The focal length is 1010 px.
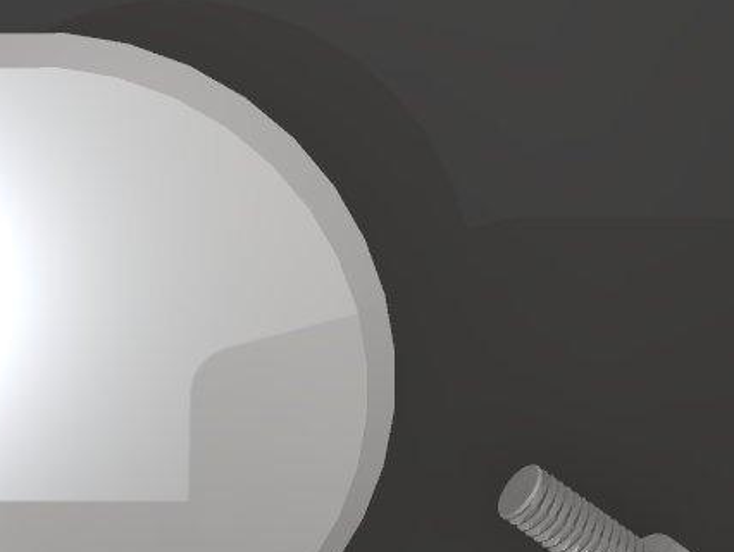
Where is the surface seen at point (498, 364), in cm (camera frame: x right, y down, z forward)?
(2.1, 1.4, 16.1)

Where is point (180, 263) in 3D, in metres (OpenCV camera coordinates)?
(-0.022, -0.002, 0.118)

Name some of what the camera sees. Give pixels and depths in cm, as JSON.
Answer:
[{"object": "can", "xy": [45, 354], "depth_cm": 11.7}]

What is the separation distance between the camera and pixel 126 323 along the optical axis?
0.387 ft

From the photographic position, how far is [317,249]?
0.120 meters

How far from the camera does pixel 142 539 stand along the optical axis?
0.122m

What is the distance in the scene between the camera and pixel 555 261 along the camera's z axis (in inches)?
6.30

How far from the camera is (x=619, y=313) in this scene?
0.163m

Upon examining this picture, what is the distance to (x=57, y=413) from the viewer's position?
119 millimetres

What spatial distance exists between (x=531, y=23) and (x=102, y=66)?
0.068 meters

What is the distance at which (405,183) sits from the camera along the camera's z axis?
15.5 centimetres

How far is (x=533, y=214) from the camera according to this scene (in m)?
0.158
